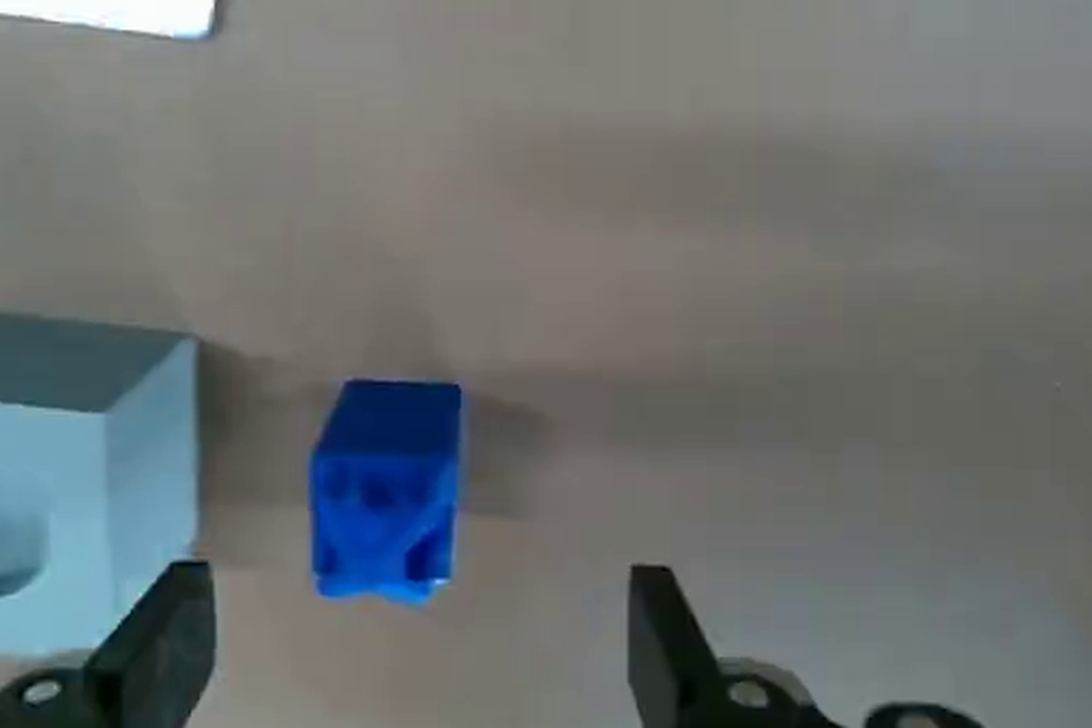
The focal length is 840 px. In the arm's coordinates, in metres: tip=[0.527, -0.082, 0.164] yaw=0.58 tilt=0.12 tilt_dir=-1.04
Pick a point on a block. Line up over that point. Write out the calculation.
Block: pixel (5, 460)
Spot straight below the gripper: (457, 340)
Gap right in the picture ≈ -0.135 m
Gap up in the picture ≈ -0.017 m
Picture right, in the arm's axes = (cos(yaw), sin(yaw)) = (cos(0.58), sin(0.58)) = (0.836, 0.548)
Picture up, in the arm's axes = (-sin(yaw), cos(yaw)) = (-0.548, 0.836)
Move = gap right × picture right + gap up × picture up = -0.135 × (0.836, 0.548) + (-0.017) × (-0.548, 0.836) = (-0.104, -0.088) m
Target = tip + move = (0.527, -0.082) + (-0.104, -0.088) = (0.423, -0.170) m
Distance to move = √((-0.104)² + (-0.088)²) = 0.136 m
Lined up before moving (within 0.02 m)? 0.136 ≥ 0.02, so no
